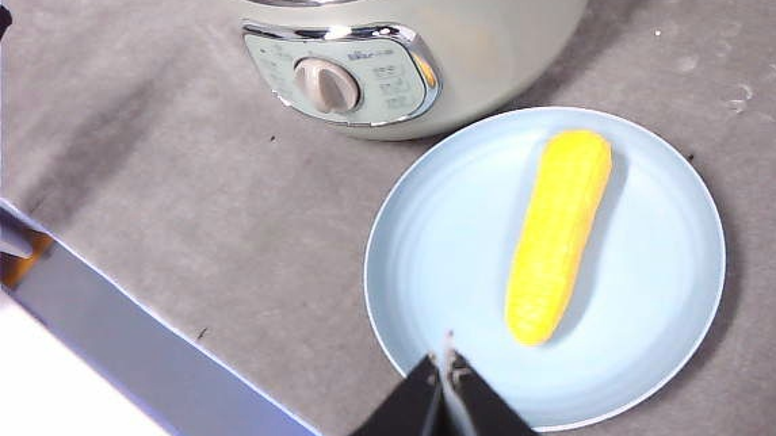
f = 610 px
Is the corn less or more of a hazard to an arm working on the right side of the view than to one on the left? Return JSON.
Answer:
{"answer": "more"}
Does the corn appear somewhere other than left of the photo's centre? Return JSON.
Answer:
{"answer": "yes"}
